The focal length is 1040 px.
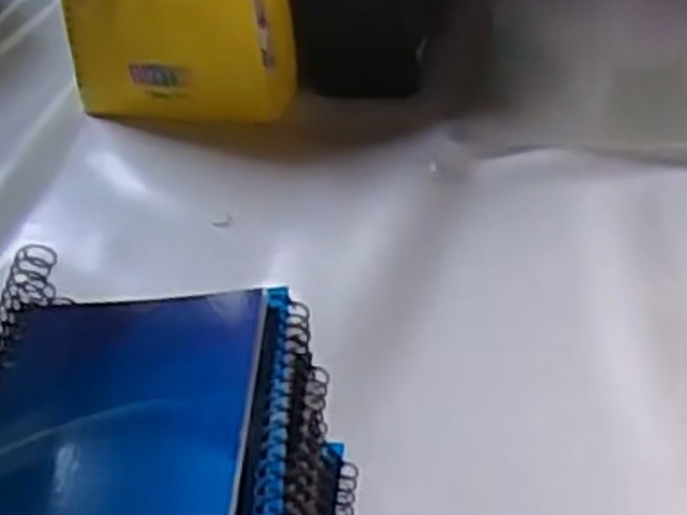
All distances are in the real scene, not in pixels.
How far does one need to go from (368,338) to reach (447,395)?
0.057 metres

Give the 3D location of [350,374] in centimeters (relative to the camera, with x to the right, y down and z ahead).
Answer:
(0.4, 6.0, 53.5)

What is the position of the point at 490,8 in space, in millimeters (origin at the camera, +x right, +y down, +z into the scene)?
(123, -209, 868)

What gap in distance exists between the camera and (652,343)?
52.5 centimetres

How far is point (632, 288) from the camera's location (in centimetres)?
55.9

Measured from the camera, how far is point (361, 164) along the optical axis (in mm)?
687

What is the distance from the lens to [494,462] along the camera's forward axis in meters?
0.488

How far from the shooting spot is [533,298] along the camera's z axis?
0.567 m

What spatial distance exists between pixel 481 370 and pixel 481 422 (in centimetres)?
3.5

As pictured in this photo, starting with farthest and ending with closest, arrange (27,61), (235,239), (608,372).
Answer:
(27,61), (235,239), (608,372)

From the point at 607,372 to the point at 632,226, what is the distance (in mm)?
118

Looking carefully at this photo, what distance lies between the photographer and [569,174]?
25.28 inches

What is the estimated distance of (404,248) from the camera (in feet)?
2.006

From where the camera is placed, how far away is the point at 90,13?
72.5cm

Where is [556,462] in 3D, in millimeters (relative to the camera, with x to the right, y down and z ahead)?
(100, 96, 481)

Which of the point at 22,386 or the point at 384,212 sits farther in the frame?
the point at 384,212

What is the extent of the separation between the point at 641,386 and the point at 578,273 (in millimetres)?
90

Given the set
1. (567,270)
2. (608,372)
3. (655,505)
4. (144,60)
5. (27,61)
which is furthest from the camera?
(27,61)

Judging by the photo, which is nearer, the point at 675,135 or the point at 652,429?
the point at 652,429

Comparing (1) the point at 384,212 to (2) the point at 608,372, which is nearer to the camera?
(2) the point at 608,372

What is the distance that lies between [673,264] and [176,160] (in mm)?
340

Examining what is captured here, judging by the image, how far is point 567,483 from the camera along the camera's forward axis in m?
0.471

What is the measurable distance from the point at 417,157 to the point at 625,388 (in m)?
0.236
